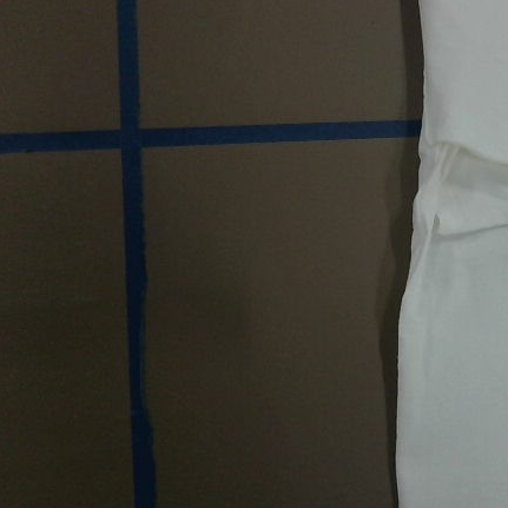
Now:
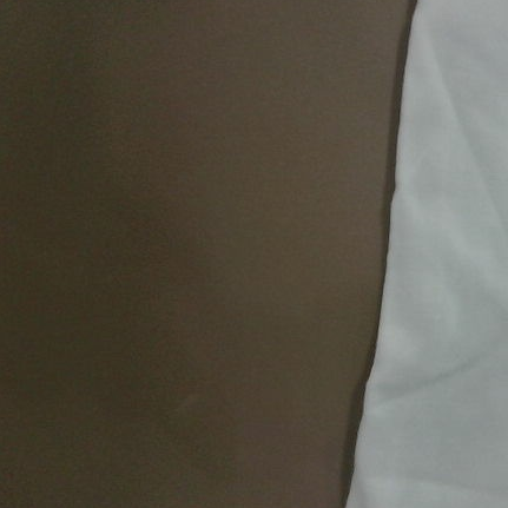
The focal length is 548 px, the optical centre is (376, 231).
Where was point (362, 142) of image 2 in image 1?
out of view
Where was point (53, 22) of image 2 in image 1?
out of view
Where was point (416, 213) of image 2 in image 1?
out of view
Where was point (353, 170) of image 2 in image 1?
out of view
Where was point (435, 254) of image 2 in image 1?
out of view
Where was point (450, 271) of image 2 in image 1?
out of view
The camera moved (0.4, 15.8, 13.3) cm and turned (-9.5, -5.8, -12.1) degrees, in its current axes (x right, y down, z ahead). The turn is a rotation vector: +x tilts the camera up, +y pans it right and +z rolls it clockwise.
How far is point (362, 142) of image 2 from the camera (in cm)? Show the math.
Same point in image 1: out of view, so can't triangulate
Depth by eye ≈ 16.0 cm
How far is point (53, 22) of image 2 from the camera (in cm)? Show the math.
Same point in image 1: out of view, so can't triangulate
Depth by eye ≈ 15.0 cm
